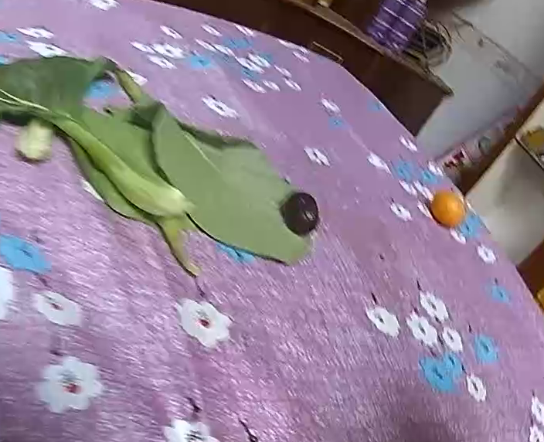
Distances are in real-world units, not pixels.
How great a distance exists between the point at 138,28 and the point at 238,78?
0.334 ft

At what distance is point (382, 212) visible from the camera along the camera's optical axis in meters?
0.359

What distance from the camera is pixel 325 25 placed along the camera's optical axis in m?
1.352

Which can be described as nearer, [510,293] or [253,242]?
[253,242]

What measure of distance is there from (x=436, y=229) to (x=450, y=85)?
1430 mm

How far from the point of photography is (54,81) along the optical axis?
0.243 m

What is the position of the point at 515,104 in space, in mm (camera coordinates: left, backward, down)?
(-838, -1444, -437)

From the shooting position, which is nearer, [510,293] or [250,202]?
[250,202]

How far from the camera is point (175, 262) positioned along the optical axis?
0.660ft

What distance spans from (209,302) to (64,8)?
0.336 metres

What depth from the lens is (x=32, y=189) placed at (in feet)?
0.626

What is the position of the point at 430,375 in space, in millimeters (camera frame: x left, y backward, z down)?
(-90, -243, 77)

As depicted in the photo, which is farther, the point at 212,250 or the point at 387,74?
the point at 387,74

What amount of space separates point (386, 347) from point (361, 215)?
0.118m

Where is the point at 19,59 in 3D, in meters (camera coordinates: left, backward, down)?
(0.147, -0.259, -0.111)

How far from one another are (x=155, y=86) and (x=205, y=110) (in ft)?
0.131

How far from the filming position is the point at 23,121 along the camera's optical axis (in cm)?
22.4

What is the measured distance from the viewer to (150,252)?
19.3 cm

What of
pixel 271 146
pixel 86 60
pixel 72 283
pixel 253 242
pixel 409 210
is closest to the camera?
pixel 72 283

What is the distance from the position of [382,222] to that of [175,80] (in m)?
0.186

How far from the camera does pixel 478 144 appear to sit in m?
1.366

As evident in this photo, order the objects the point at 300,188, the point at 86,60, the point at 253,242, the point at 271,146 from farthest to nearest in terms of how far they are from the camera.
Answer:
1. the point at 271,146
2. the point at 300,188
3. the point at 86,60
4. the point at 253,242

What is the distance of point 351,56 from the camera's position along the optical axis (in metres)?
1.392
